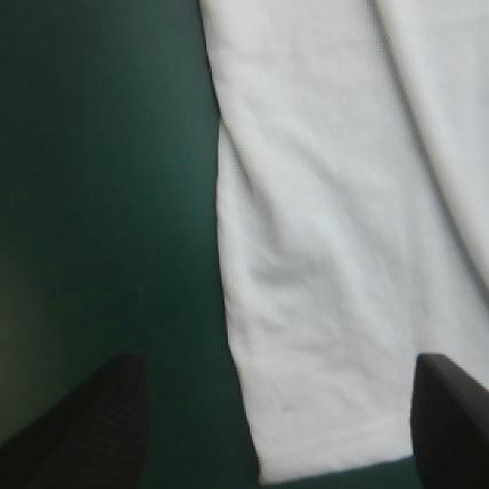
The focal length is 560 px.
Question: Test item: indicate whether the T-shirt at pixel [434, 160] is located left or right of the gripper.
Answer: Right

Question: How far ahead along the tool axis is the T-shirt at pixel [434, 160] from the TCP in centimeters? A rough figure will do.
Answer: 16 cm

